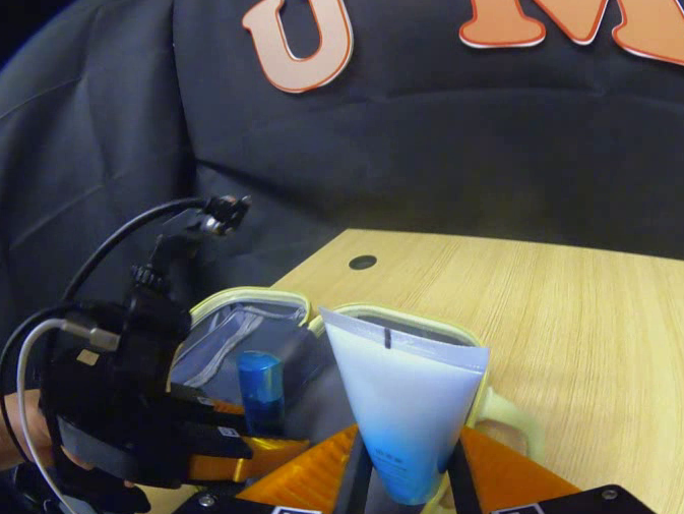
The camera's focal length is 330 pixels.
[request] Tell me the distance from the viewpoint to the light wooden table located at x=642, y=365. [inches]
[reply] Roughly 9 in.
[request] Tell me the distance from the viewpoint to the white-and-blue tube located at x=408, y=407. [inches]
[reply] Roughly 3 in.
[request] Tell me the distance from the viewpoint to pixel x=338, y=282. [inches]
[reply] Roughly 22 in.
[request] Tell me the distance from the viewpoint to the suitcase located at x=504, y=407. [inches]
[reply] Roughly 9 in.
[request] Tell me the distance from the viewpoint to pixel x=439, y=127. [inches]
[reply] Roughly 17 in.
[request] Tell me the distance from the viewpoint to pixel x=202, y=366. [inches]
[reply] Roughly 14 in.
